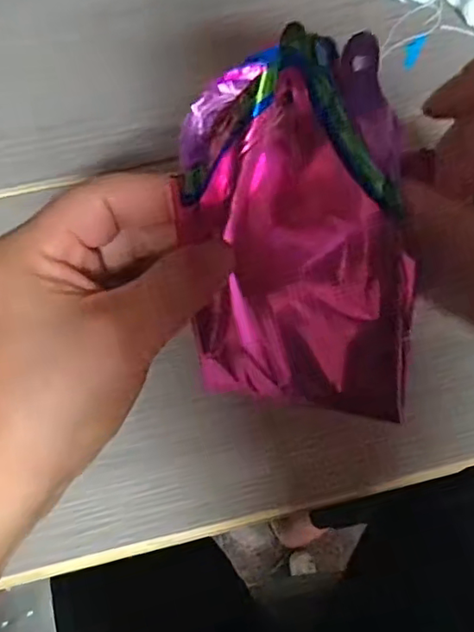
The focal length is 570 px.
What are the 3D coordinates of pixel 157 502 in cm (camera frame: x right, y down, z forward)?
(-4.0, 9.3, 27.4)

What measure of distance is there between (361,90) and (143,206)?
0.082 meters

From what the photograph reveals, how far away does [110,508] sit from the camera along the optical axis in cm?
27.0

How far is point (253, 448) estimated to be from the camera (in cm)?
27.2

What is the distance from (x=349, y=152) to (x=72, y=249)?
0.311ft

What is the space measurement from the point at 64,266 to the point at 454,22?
31.4 centimetres

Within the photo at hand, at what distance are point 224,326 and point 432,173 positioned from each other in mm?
97

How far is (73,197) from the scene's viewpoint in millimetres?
195

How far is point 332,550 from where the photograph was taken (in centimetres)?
86.4

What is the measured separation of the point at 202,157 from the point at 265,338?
0.242 feet

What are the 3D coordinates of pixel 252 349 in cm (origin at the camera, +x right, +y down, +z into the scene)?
(0.6, 1.4, 23.2)

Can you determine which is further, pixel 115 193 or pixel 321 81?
pixel 115 193

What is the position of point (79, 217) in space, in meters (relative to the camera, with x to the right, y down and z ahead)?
(-0.054, -0.033, 0.195)

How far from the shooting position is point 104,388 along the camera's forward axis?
0.617ft

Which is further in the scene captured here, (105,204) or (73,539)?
(73,539)

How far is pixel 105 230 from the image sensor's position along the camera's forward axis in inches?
7.91

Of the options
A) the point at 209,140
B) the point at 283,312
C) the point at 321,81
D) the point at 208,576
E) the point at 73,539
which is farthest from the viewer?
the point at 208,576

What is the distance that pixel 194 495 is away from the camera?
0.275 m

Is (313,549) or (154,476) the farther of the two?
(313,549)

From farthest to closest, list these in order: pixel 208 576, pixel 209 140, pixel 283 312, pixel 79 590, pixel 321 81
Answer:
pixel 79 590
pixel 208 576
pixel 283 312
pixel 209 140
pixel 321 81

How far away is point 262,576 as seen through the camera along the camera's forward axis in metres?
0.932

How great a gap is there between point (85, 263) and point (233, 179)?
5.9cm

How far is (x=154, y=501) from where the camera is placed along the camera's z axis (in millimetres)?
274
